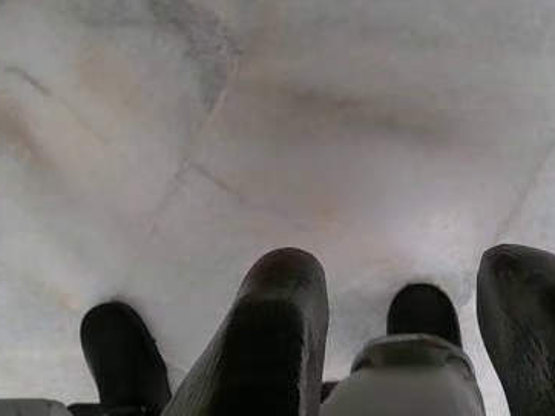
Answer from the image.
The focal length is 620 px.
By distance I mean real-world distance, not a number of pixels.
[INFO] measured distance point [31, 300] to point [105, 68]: 26.2 cm.
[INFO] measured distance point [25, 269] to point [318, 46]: 39.4 cm.
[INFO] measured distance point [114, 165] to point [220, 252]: 15.0 cm.
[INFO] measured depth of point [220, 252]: 65.4 cm.
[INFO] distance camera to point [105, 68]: 69.7 cm.
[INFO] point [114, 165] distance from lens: 68.5 cm.
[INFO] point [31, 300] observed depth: 68.8 cm.
